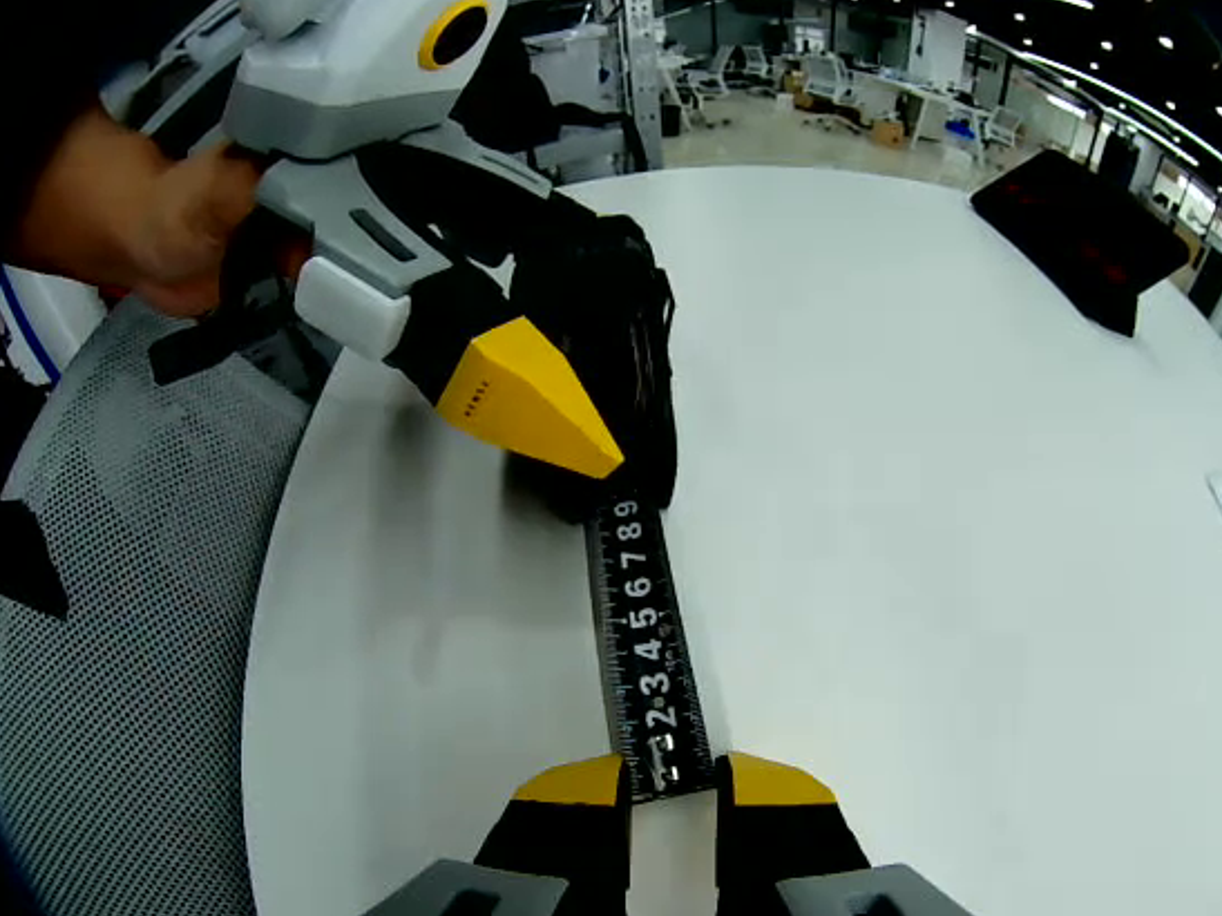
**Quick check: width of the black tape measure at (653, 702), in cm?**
Around 2.3 centimeters.

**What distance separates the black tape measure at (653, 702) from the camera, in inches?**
Around 4.4 inches.

